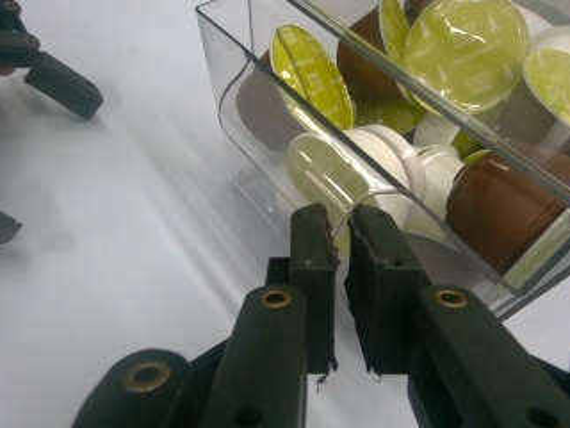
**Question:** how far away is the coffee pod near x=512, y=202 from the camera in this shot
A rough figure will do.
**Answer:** The coffee pod near x=512, y=202 lies at roughly 10 centimeters from the camera.

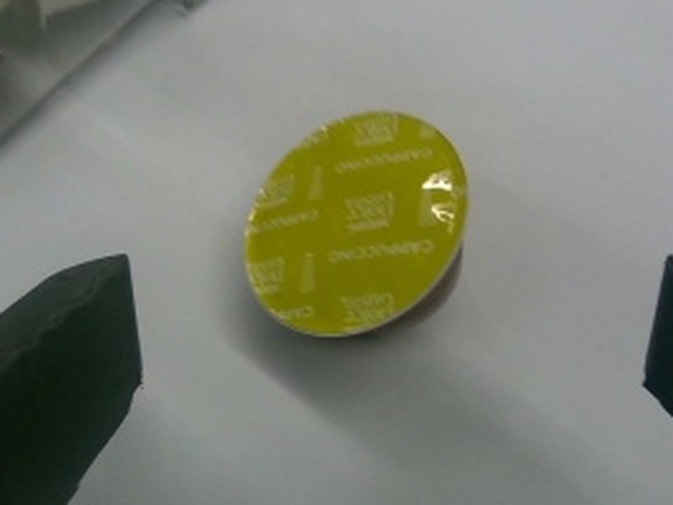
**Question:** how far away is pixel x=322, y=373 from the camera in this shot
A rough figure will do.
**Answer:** Pixel x=322, y=373 lies at roughly 14 centimeters from the camera.

